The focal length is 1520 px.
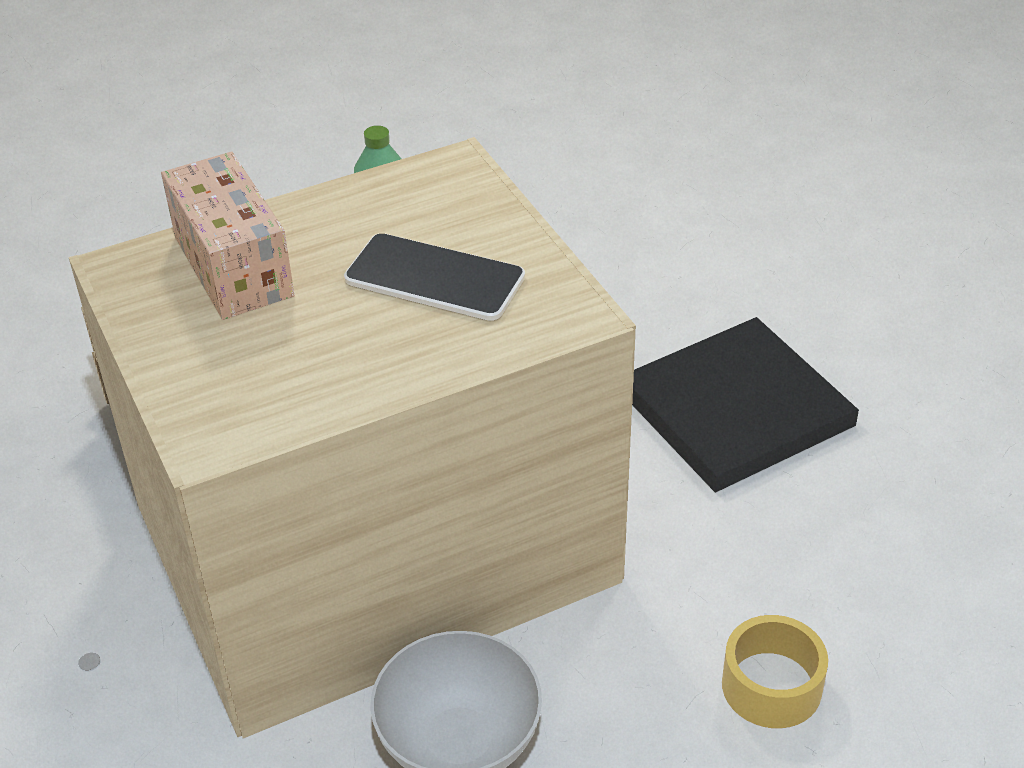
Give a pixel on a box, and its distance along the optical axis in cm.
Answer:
[228, 234], 127.6 cm

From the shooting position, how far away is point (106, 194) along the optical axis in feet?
6.609

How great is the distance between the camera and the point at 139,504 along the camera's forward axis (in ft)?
5.184

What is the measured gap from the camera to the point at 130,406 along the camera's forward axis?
1.288 m

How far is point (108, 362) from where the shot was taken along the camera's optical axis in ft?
4.425

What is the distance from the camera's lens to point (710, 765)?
136.4 centimetres

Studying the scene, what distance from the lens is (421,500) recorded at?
1301 mm

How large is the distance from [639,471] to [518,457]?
33.3 cm

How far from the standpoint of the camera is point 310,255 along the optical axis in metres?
1.372

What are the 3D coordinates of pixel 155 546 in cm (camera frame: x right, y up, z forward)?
(-36.6, -16.7, 156.6)

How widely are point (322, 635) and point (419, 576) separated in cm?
10.0

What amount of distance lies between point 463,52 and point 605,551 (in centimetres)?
103.2

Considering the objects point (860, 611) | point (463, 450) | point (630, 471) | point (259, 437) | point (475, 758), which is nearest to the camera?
point (259, 437)

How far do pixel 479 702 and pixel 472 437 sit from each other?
28.2cm

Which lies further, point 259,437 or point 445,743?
point 445,743

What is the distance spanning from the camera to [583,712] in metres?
1.408

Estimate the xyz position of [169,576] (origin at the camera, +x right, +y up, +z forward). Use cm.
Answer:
(-34.2, -19.2, 152.2)

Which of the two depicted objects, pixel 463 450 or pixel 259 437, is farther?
pixel 463 450
